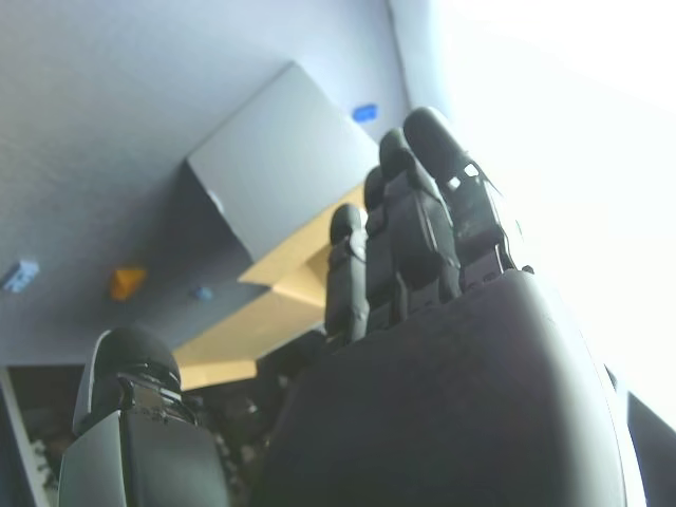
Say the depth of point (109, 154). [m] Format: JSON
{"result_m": 0.295}
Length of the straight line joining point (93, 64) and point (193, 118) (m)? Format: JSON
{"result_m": 0.085}
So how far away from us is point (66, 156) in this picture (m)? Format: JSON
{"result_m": 0.274}
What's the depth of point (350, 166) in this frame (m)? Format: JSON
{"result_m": 0.289}
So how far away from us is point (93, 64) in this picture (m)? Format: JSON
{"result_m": 0.239}
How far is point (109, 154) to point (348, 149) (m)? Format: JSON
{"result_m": 0.204}
